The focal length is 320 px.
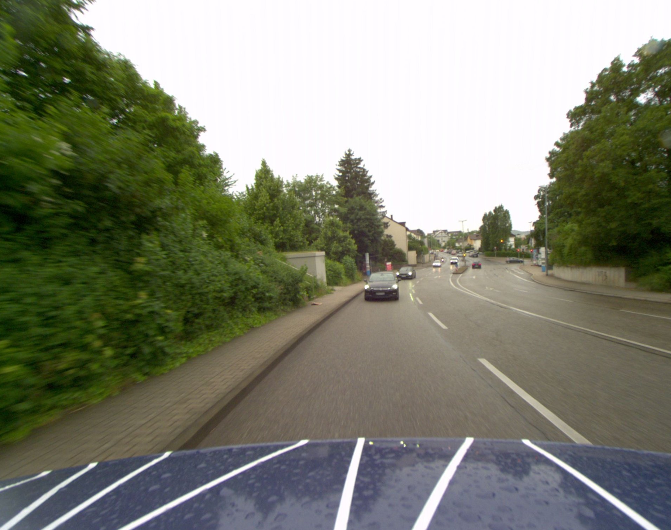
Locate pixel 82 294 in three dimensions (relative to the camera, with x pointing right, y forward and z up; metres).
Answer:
(-3.15, 4.33, -0.39)

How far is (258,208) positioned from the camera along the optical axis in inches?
1008

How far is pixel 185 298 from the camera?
19.8 ft

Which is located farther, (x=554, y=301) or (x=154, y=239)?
(x=554, y=301)

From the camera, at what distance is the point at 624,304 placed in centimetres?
1323

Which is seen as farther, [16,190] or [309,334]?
[309,334]

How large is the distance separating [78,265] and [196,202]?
17.7 feet

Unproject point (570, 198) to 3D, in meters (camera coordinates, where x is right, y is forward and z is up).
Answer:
(13.86, 17.92, 3.93)

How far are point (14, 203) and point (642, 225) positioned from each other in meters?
22.0

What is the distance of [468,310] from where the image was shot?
40.4 feet

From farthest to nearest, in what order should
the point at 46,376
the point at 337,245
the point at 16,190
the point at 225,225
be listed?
the point at 337,245 → the point at 225,225 → the point at 46,376 → the point at 16,190

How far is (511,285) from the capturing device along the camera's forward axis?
2657 centimetres

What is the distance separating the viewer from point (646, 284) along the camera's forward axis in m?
15.0

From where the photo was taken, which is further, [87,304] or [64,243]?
[64,243]

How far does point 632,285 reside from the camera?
1706 cm

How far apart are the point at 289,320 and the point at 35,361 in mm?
7397

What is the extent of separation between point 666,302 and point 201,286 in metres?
17.8

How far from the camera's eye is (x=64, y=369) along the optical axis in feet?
12.4

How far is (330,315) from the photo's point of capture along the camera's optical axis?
11.2 m

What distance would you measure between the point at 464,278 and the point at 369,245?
13779 mm

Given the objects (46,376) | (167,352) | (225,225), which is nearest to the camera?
(46,376)

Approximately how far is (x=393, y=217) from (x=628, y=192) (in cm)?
6246

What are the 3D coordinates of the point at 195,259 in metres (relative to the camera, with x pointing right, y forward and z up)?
(-2.87, 6.96, 0.10)
